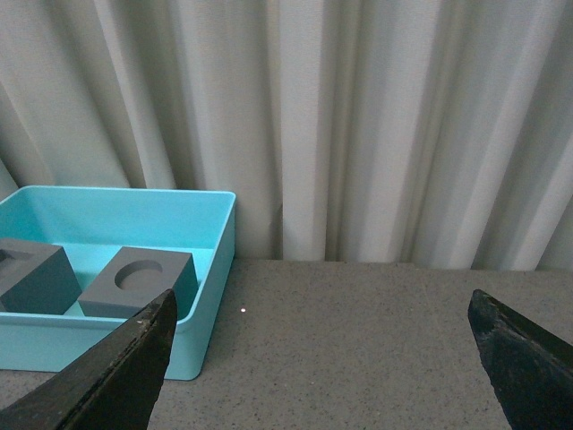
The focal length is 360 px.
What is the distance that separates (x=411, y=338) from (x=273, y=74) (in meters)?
0.364

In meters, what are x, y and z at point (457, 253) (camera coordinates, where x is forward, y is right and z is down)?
(0.535, 0.257, 0.052)

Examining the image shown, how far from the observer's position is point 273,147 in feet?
1.656

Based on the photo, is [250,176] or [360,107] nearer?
[360,107]

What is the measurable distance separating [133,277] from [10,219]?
0.244m

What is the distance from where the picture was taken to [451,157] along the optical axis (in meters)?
0.494

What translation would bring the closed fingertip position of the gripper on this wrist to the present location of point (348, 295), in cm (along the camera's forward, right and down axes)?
(38.5, 7.6, 8.1)

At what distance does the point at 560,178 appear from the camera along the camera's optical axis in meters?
0.454

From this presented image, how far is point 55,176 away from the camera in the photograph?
515 mm

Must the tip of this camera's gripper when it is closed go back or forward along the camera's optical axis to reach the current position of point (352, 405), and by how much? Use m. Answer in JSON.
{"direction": "forward", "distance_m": 0.252}

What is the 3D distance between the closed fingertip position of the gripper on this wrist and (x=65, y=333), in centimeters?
32.4

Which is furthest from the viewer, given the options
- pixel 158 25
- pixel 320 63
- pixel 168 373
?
pixel 158 25

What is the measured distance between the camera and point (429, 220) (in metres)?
0.562

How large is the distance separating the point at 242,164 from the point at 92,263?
274 millimetres

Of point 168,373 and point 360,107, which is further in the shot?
point 360,107

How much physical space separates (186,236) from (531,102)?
489mm

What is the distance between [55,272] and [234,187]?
0.806 ft

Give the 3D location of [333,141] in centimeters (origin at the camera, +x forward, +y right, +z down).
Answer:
(48.6, 6.3, -10.5)

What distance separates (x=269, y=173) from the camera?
0.518 metres

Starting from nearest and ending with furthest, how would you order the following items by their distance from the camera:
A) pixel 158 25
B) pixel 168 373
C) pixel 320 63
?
pixel 168 373 → pixel 320 63 → pixel 158 25

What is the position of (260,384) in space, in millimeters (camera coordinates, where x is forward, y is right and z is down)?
(372, -28, 173)

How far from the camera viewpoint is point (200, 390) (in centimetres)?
36.6

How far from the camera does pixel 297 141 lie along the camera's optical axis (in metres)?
0.451

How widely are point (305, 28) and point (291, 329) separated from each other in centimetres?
34.2

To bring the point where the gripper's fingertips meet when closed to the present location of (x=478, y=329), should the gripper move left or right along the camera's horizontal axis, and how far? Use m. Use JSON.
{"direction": "right", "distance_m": 0.043}

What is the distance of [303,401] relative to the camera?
35.6 centimetres

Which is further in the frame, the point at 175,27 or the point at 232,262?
the point at 232,262
